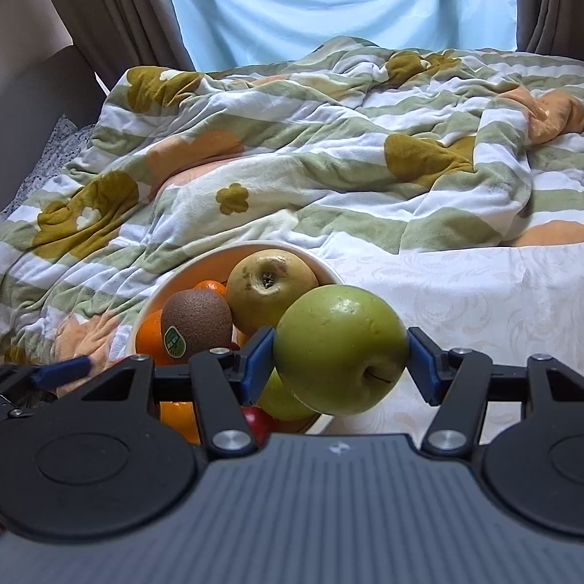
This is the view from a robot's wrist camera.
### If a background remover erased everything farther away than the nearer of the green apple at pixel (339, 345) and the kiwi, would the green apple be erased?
No.

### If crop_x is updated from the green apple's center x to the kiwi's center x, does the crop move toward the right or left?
Left.

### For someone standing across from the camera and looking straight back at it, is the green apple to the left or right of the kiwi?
Left.

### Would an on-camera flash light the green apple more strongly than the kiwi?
Yes.

